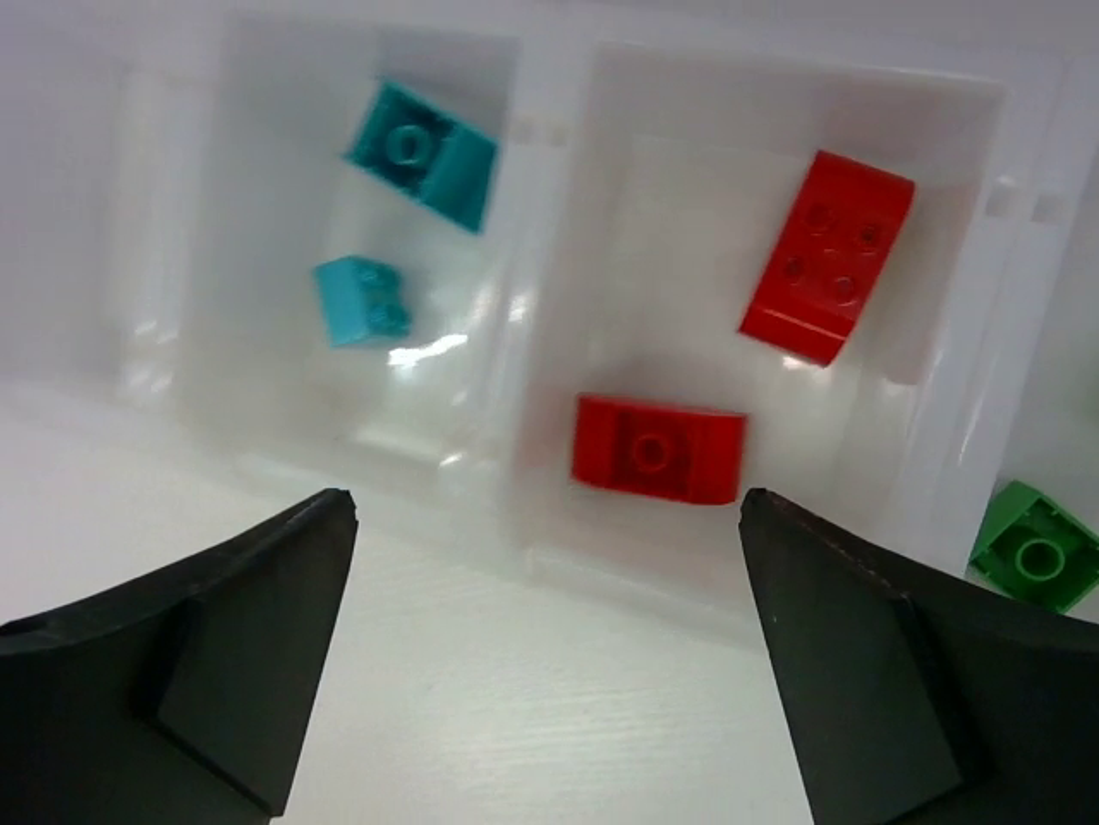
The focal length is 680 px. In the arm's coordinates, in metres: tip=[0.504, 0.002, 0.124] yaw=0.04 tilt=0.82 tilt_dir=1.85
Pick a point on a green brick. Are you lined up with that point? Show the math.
Green brick: pixel (1032, 550)
Going straight down, the gripper lands at: (611, 454)
Error right in the image ~ 0.129 m
Error up in the image ~ -0.028 m
Image right, in the arm's axes = (cos(yaw), sin(yaw)) = (cos(0.04), sin(0.04)) = (0.999, 0.040)
Image up, in the arm's axes = (-sin(yaw), cos(yaw)) = (-0.040, 0.999)
Move = error right * image right + error up * image up = 0.129 * (0.999, 0.040) + (-0.028) * (-0.040, 0.999) = (0.130, -0.023) m
Target = tip + move = (0.504, 0.002) + (0.130, -0.023) = (0.634, -0.021) m
Length of the move = sqrt(0.130**2 + (-0.023)**2) = 0.132 m
Lined up (within 0.02 m)? 0.132 >= 0.02, so no
